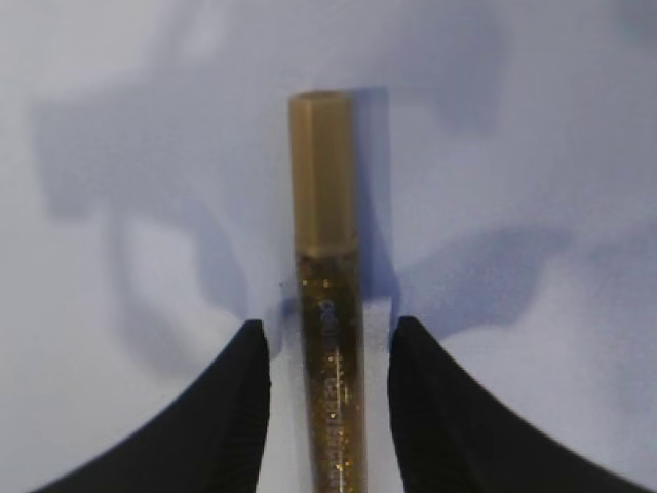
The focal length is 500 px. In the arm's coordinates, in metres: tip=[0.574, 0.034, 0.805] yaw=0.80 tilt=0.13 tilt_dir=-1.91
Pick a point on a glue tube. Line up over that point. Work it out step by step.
Glue tube: pixel (326, 309)
Where the gripper would land: (325, 333)
Gap right in the image: about 0.002 m
Gap up in the image: about 0.013 m
Image right, in the arm's axes = (cos(yaw), sin(yaw)) = (cos(0.80), sin(0.80)) = (0.697, 0.717)
Image up, in the arm's axes = (-sin(yaw), cos(yaw)) = (-0.717, 0.697)
Move = gap right * image right + gap up * image up = 0.002 * (0.697, 0.717) + 0.013 * (-0.717, 0.697) = (-0.008, 0.010) m
Goal = tip + move = (0.574, 0.034) + (-0.008, 0.010) = (0.566, 0.044) m
Length of the move = sqrt((-0.008)^2 + 0.010^2) = 0.013 m
Already lined up (within 0.02 m)? 0.013 < 0.02, so yes
